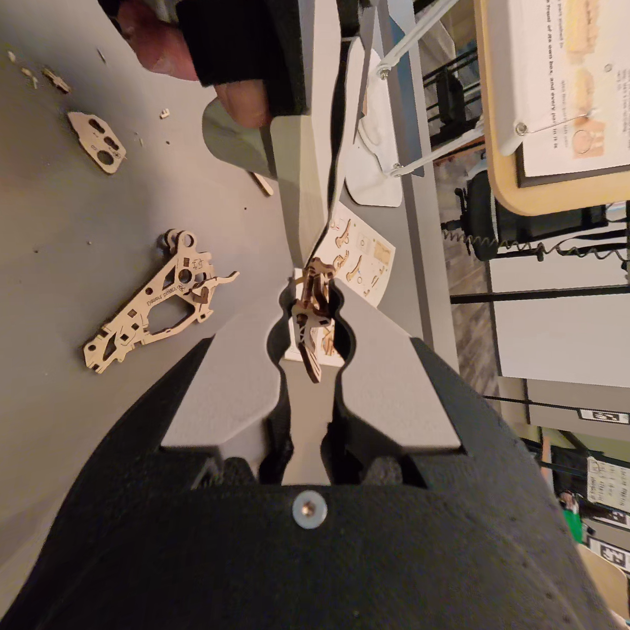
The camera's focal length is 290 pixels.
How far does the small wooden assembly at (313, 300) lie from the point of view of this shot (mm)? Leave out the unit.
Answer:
137
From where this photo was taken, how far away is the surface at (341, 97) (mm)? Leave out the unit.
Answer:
126
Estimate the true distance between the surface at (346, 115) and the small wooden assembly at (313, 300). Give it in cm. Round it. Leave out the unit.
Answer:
9
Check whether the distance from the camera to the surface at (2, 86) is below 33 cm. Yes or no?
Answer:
Yes
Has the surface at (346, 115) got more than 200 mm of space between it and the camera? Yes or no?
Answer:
No
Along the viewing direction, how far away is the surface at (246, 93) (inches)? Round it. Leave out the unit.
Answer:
4
